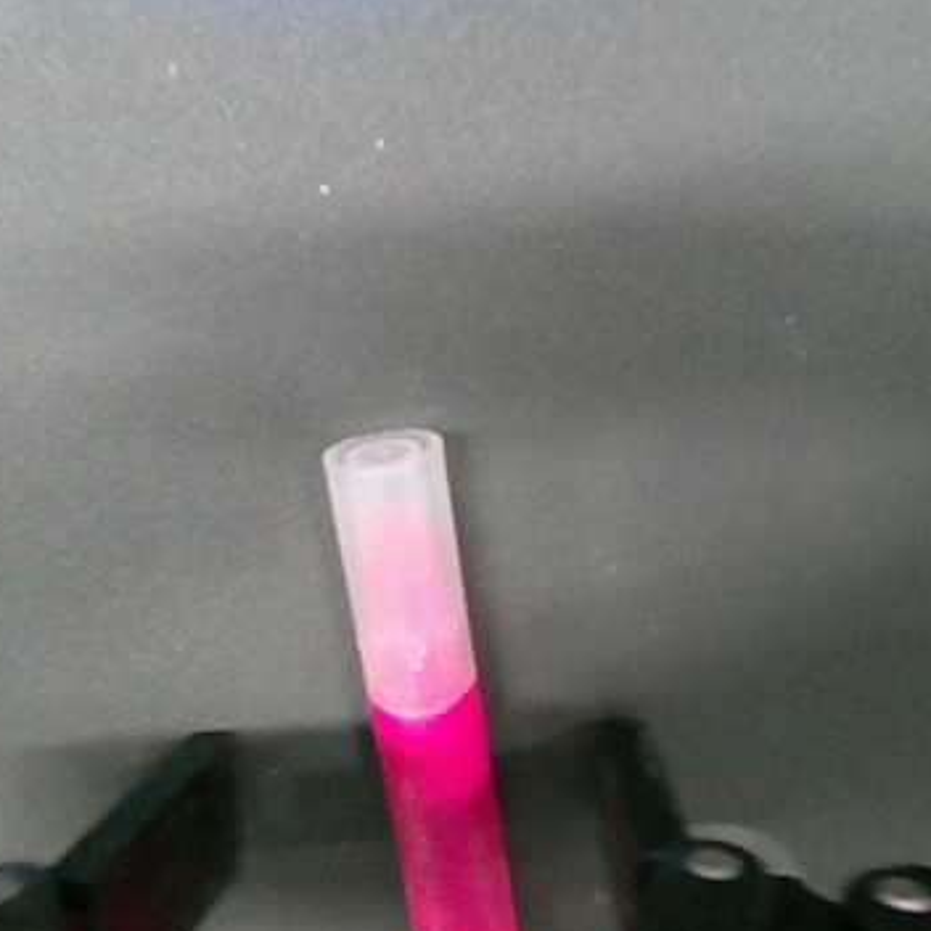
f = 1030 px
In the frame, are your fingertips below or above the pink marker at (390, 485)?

below

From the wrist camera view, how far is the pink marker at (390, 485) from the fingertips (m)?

0.06

